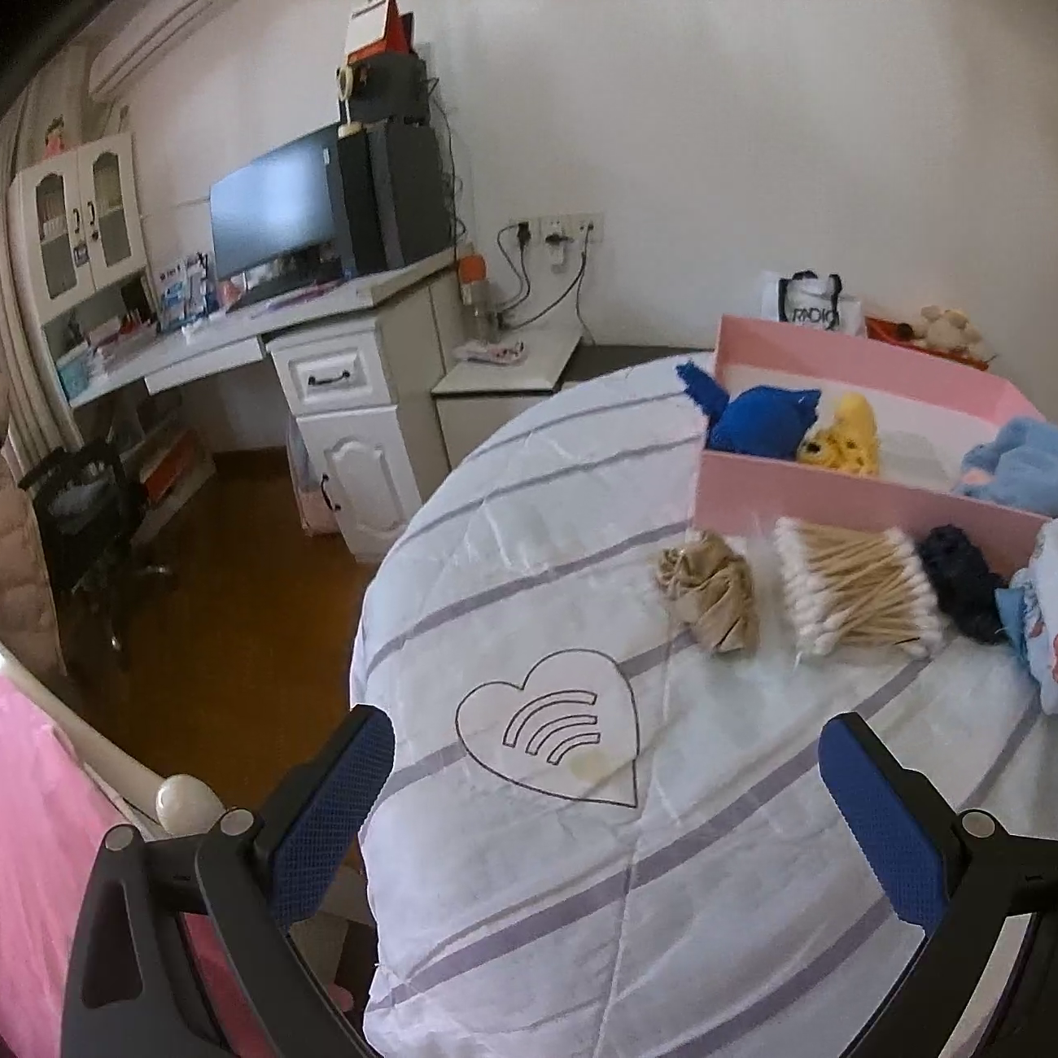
Side to side, the width of the beige scrunchie at [705, 582] is about 3.5 cm.
In this image, the depth of the monitor at [270, 207] is roughly 96.1 cm.
As far as I can tell, the shallow pink box at [935, 409] is 37.8 cm from the camera.
